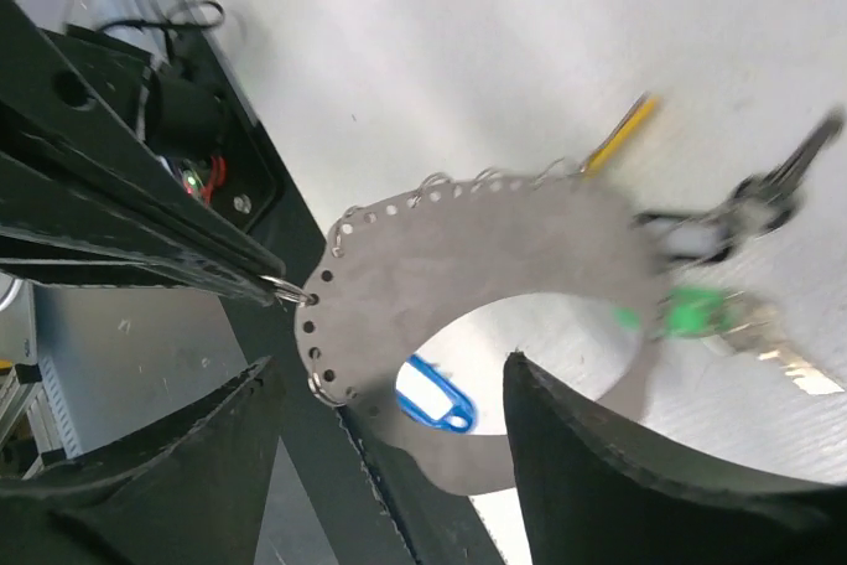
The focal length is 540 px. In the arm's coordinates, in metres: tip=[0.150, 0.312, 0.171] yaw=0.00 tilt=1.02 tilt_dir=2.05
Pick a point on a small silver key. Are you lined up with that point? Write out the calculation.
Small silver key: at (755, 337)
Where the gripper would land, going straight down: (575, 330)
Offset right in the image ≈ 0.078 m
Offset up in the image ≈ 0.000 m
Image right, in the arm's axes = (cos(yaw), sin(yaw)) = (cos(0.00), sin(0.00)) = (1.000, 0.000)
Image up, in the arm's axes = (-sin(yaw), cos(yaw)) = (0.000, 1.000)
Move = offset right · image right + offset up · image up = 0.078 · (1.000, 0.000) + 0.000 · (0.000, 1.000) = (0.078, 0.000) m
Goal = tip + move = (0.150, 0.312) + (0.078, 0.000) = (0.228, 0.312) m
Distance to move = √(0.078² + 0.000²) = 0.078 m
Lined up (within 0.02 m)? 0.078 ≥ 0.02, so no
